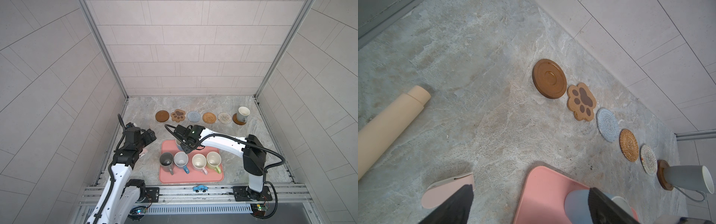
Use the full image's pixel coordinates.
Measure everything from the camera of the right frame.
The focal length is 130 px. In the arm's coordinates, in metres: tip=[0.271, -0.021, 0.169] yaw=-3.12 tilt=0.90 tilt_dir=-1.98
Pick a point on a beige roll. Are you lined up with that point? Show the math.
Beige roll: pixel (387, 127)
Where the gripper would land if lowered vertically: (492, 172)
Offset right in the picture: about -0.147 m
Offset up in the picture: about 0.059 m
Picture right, in the arm's axes = (cos(yaw), sin(yaw)) = (cos(-3.12), sin(-3.12)) = (-1.000, -0.022)
Picture up, in the arm's axes = (-sin(yaw), cos(yaw)) = (0.022, -1.000)
Move = offset right * picture right + offset up * picture up = -0.147 * (-1.000, -0.022) + 0.059 * (0.022, -1.000) = (0.148, -0.056) m
New position = tip + move = (0.271, -0.021) + (0.148, -0.056) = (0.419, -0.077) m
Length of the move = sqrt(0.148^2 + (-0.056)^2) = 0.158 m
Lined up (within 0.02 m)? 0.158 >= 0.02, so no
